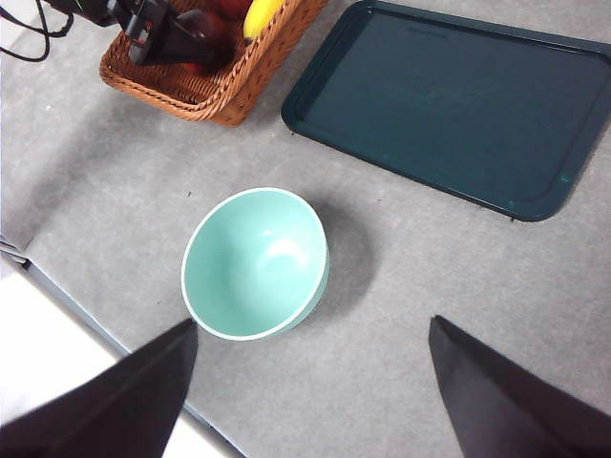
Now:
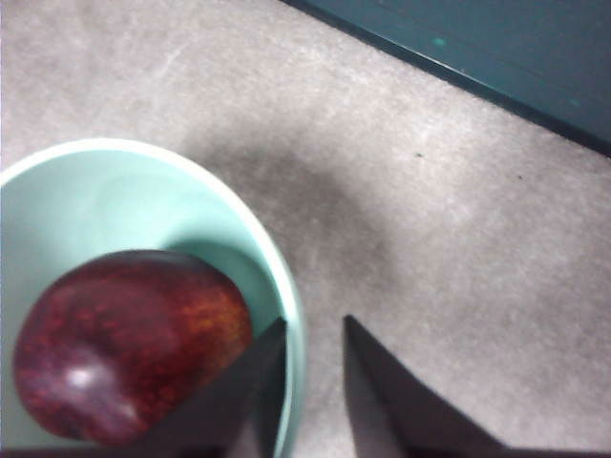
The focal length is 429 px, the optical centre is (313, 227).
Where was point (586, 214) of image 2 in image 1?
[446, 218]
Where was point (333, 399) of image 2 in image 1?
[342, 301]
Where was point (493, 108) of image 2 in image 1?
[409, 180]
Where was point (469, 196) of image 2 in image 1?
[399, 214]
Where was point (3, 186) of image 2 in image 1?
[224, 203]
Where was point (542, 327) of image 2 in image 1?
[429, 263]
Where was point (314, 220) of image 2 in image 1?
[336, 228]
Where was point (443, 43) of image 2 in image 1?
[387, 156]
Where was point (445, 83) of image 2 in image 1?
[390, 172]
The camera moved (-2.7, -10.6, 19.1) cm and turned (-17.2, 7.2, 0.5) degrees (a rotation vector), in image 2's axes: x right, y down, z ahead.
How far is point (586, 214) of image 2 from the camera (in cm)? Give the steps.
Match in image 1: (446, 218)
Lens distortion: small
Corrected for the turn = (446, 218) rotated by (17.2, -7.2, -0.5) degrees = (393, 86)
Parallax in x = 393 - 586 = -193 px
Pixels from centre = 393 - 313 = 80 px
Depth = (focal length × move right - pixels from centre × move ahead) / parallax = (429 × (-2.7) - 80 × 19.1) / (-193) = (-1158.3 - 1528) / (-193) = -2686.3 / (-193) = 13.9 cm
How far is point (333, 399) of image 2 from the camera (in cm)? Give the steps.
Match in image 1: (342, 301)
Lens distortion: small
Corrected for the turn = (342, 301) rotated by (17.2, -7.2, -0.5) degrees = (288, 171)
Parallax in y = 171 - 399 = -228 px
Pixels from centre = 171 - 227 = -56 px
Depth = (focal length × move down - pixels from centre × move ahead) / parallax = (429 × (-10.6) - (-56) × 19.1) / (-228) = (-4547.4 - (-1069.6)) / (-228) = -3477.8 / (-228) = 15.3 cm
